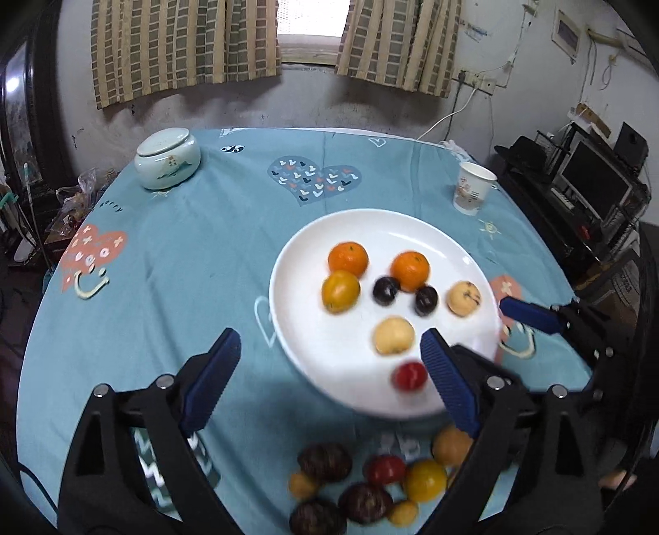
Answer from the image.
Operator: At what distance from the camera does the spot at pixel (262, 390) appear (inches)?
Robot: Close to 8.0 in.
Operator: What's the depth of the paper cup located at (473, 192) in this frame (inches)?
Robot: About 14.9 in.
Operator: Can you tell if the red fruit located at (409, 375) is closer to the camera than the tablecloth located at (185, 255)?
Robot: yes
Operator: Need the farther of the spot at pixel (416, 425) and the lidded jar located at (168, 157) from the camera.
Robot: I'd go with the lidded jar located at (168, 157).
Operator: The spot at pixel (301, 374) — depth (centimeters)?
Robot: The camera is 21.7 cm from the spot at pixel (301, 374).
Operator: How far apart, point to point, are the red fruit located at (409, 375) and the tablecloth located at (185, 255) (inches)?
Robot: The distance is about 11.3 in.
